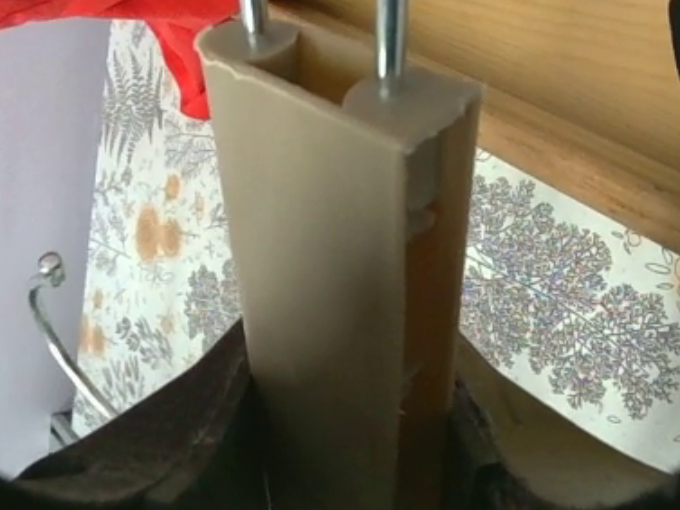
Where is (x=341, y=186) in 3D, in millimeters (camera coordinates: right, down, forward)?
(0, -6, 70)

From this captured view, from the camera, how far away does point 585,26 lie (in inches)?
12.07

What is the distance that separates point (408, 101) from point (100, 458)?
0.148 feet

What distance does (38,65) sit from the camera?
2.287 ft

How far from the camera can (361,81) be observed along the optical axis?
0.230 feet

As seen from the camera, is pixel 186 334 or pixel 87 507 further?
pixel 186 334

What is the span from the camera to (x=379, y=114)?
0.066 meters

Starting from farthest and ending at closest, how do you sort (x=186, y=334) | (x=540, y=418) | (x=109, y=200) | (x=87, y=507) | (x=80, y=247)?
(x=80, y=247), (x=109, y=200), (x=186, y=334), (x=540, y=418), (x=87, y=507)

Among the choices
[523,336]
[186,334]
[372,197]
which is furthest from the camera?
[186,334]

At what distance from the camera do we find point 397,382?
0.082 meters

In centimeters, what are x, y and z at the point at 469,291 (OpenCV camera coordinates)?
(6.1, 1.7, 36.5)

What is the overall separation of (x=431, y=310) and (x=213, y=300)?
482mm

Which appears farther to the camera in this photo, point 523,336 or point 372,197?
point 523,336

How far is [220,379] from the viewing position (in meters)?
0.103

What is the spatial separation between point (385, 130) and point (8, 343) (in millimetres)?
767

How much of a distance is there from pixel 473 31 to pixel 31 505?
34.0cm

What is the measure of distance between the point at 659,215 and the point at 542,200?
0.319 ft

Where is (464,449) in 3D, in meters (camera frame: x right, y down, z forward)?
(0.013, 0.021, 0.085)

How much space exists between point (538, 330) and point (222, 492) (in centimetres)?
27.7

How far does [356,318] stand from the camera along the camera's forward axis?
0.080 m

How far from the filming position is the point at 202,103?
0.533 m

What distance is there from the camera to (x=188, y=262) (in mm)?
576

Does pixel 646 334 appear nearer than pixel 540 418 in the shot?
No
